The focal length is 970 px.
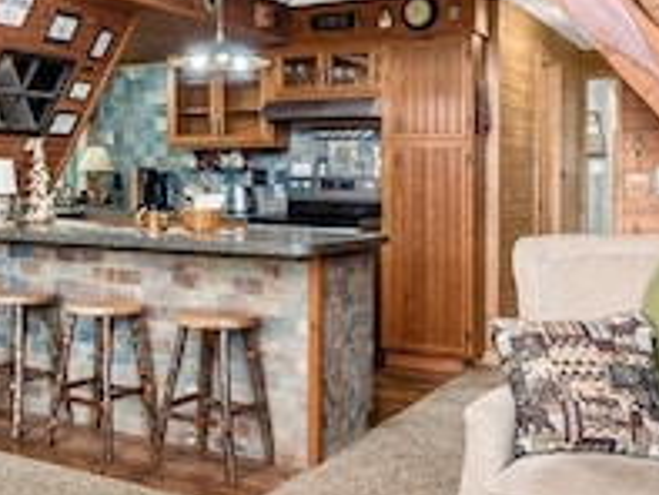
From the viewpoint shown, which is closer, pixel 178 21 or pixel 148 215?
pixel 148 215

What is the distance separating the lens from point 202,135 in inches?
278

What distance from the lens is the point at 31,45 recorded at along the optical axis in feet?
15.7

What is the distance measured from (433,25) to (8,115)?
9.02 ft

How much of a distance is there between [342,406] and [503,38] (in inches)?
121

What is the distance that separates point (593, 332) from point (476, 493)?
60 cm

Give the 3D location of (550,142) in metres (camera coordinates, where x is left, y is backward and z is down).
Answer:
(-1.59, -7.80, -0.81)

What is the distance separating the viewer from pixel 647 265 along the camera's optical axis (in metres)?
3.06

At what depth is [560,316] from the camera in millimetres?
3065

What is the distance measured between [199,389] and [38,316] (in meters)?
1.09

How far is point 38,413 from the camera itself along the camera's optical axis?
4.82 metres

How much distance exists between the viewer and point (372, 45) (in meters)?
6.48

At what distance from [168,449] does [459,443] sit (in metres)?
1.29

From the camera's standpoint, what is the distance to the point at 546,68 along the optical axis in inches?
301

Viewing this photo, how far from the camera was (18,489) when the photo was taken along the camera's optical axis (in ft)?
11.7

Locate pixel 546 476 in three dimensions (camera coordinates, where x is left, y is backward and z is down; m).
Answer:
(-0.49, -2.52, 0.55)

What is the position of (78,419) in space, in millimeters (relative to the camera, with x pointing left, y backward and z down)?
(1245, -4674, 846)

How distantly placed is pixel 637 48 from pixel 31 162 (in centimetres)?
327

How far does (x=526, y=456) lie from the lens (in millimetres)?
2725

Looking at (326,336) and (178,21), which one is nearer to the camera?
(326,336)
